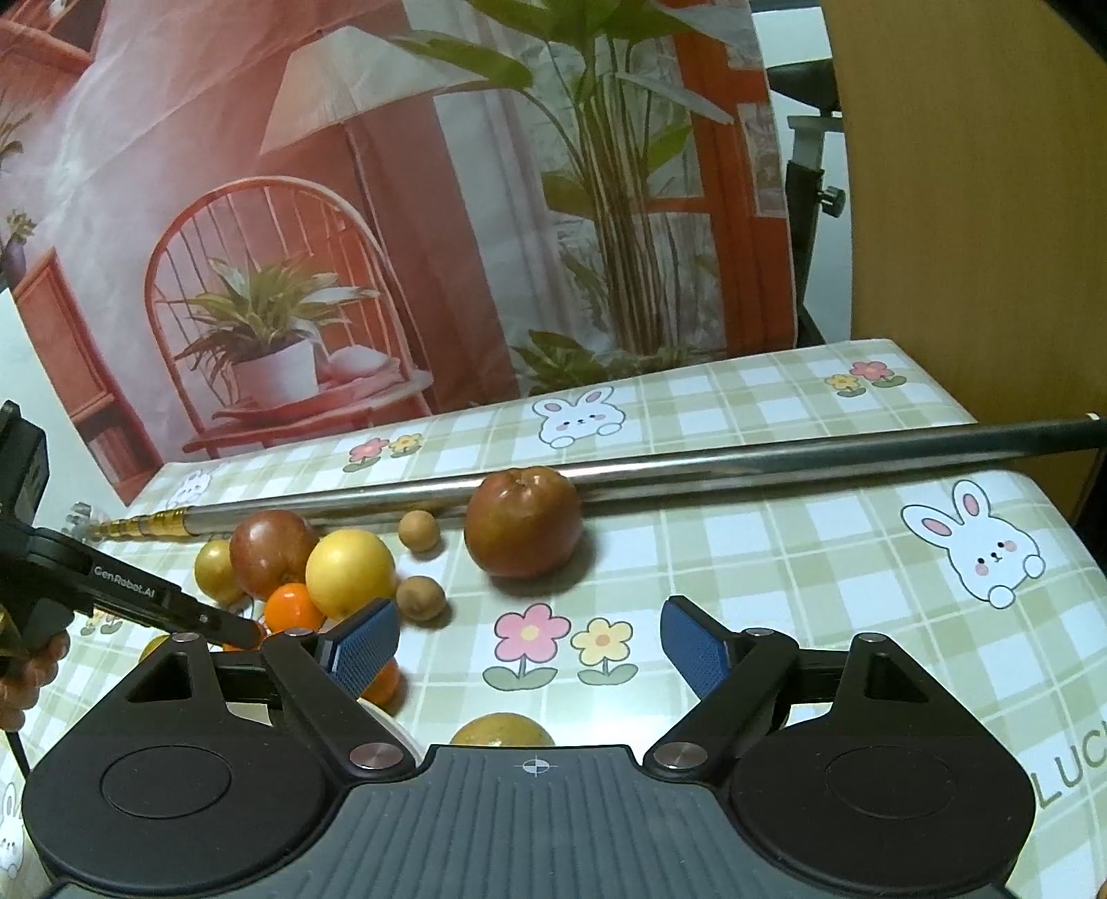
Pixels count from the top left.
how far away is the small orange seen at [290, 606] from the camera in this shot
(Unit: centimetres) The z-distance from the camera to the small orange seen at [290, 606] is 29.3 cm.
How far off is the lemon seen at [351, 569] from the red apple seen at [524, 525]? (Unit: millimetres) As the crow flies, the red apple seen at [524, 525] to the lemon seen at [351, 569] is 105 mm.
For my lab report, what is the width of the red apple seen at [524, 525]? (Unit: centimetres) The real width of the red apple seen at [524, 525] is roughly 6.7 cm.
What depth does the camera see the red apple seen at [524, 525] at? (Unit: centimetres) The camera is separated from the red apple seen at [524, 525] by 27.8 cm.
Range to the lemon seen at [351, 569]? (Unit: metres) Looking through the camera, the lemon seen at [351, 569] is about 0.285 m away.
